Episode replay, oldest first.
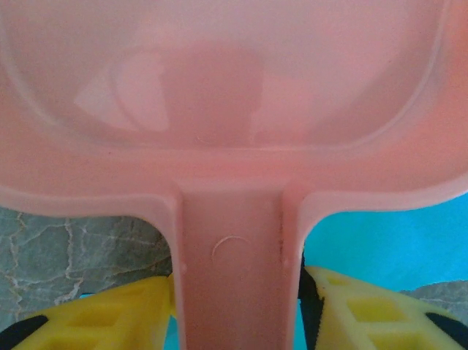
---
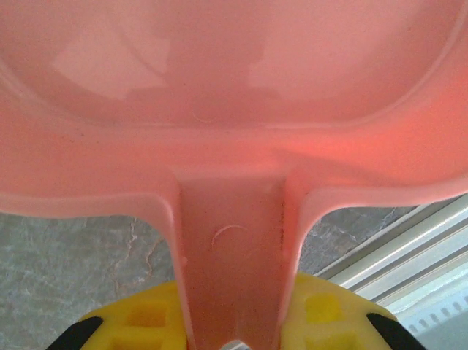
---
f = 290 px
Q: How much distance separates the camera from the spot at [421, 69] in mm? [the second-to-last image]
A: 85 mm.
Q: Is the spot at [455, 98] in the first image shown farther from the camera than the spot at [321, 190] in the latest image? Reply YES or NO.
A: YES.
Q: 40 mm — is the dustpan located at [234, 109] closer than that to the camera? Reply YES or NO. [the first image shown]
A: NO.
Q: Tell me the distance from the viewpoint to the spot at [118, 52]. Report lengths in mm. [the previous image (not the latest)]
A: 78 mm.
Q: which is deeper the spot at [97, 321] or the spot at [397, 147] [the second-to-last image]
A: The spot at [397, 147].
